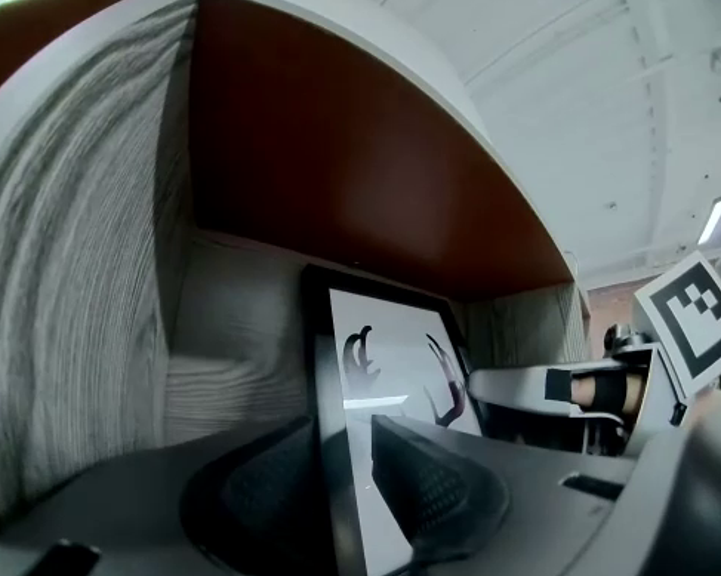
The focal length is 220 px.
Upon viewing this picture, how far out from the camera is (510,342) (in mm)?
223

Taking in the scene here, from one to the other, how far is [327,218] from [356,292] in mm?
51

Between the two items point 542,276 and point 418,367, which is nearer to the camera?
point 418,367

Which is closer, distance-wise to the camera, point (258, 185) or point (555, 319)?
point (258, 185)

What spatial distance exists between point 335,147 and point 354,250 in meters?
0.089

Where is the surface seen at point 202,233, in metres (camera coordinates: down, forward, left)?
(-0.039, 0.130, 0.106)

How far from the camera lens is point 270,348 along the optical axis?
5.44 inches

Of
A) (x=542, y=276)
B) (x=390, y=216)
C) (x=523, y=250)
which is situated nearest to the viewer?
(x=390, y=216)

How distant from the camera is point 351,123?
0.225 ft

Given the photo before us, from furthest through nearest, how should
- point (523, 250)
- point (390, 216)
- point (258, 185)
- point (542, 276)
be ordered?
point (542, 276) > point (523, 250) > point (390, 216) > point (258, 185)

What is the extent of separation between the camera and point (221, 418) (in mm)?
109

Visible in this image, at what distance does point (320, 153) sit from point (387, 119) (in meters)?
0.029

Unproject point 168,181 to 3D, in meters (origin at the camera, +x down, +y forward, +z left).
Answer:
(-0.040, 0.061, 0.068)

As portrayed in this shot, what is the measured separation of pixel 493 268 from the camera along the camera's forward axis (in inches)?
6.88

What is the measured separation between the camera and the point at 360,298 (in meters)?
0.145

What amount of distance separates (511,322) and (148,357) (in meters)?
0.305

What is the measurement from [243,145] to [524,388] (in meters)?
0.201

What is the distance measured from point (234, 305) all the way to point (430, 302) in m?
0.146

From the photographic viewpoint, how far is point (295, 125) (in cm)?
6.9

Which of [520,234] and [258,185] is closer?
[258,185]

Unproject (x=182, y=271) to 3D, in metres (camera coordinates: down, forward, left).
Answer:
(-0.012, 0.115, 0.109)

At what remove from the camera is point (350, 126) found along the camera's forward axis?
0.228 feet

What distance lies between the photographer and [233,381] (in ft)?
0.392
